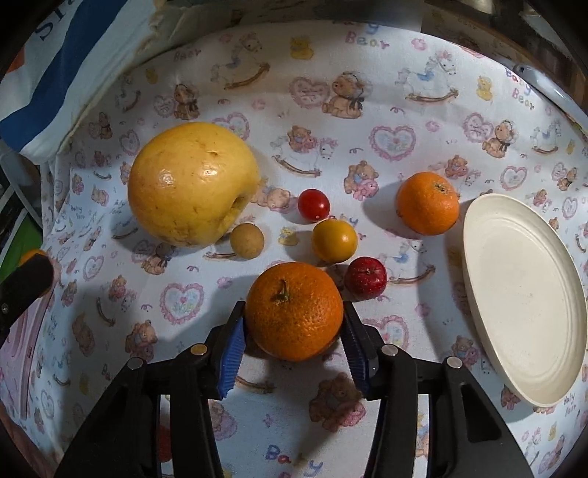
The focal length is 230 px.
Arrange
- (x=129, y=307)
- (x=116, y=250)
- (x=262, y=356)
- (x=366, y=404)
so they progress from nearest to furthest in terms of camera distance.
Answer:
(x=366, y=404)
(x=262, y=356)
(x=129, y=307)
(x=116, y=250)

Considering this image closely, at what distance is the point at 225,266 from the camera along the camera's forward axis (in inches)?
6.04

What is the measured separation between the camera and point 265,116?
152 mm

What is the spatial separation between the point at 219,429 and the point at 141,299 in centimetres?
10.9

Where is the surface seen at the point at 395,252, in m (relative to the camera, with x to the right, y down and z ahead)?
(0.073, 0.003, 0.151)

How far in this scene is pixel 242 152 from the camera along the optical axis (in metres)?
0.13

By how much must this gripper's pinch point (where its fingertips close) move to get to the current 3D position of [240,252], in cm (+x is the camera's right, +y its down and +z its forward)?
(-3.6, -3.3, 1.8)

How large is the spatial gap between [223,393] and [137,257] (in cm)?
15.6

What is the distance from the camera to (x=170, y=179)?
0.336 feet

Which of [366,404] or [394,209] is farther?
[394,209]

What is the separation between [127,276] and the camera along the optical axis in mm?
153

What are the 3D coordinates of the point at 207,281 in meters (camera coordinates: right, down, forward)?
(-0.060, 0.023, 0.147)

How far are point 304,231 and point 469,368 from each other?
0.15 m

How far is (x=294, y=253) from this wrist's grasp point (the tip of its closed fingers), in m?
0.04

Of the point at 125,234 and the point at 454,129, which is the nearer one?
the point at 454,129

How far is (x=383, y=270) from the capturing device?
12.4cm

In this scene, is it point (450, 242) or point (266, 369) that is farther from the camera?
point (450, 242)

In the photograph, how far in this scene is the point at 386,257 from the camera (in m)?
0.15

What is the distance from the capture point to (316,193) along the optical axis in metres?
0.16

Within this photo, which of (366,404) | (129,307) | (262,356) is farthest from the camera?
(129,307)

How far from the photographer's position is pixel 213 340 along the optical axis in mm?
85

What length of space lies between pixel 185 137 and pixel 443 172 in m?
0.19

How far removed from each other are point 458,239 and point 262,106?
18.8cm

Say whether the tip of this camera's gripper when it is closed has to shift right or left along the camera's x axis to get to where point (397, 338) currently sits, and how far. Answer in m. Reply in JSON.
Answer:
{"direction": "right", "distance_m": 0.059}

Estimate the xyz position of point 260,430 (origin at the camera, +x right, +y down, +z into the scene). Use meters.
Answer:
(-0.018, 0.096, 0.090)

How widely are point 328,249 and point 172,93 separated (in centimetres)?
18.2

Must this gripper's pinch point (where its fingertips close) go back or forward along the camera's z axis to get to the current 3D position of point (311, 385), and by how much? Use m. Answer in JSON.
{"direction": "back", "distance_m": 0.025}
